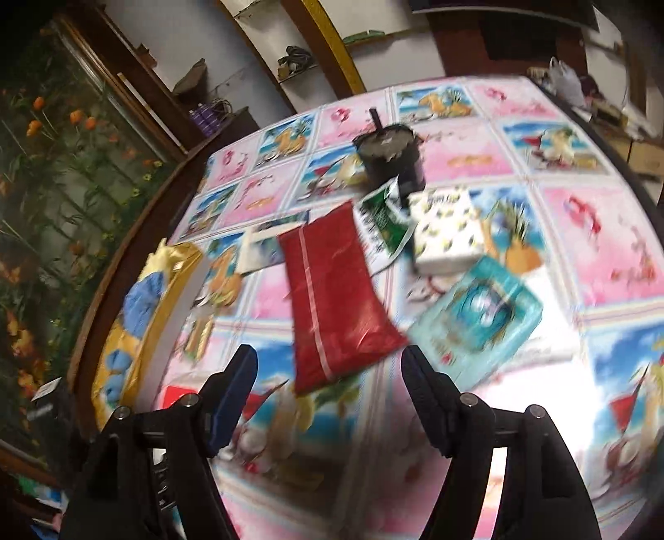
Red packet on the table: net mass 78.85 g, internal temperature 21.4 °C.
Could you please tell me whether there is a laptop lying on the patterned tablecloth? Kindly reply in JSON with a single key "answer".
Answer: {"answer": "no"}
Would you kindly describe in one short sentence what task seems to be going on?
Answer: The open gripper seems to be approaching the packets on the table, perhaps to pick one up.
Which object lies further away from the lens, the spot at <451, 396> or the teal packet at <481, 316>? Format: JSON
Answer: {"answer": "teal packet at <481, 316>"}
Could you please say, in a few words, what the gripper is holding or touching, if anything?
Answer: Nothing; it appears empty.
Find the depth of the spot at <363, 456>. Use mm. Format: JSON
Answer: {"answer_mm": 134}
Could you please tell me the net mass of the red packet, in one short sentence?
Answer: The net mass of the red packet is 78.85 g.
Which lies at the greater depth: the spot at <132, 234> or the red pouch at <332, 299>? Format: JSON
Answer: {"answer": "spot at <132, 234>"}
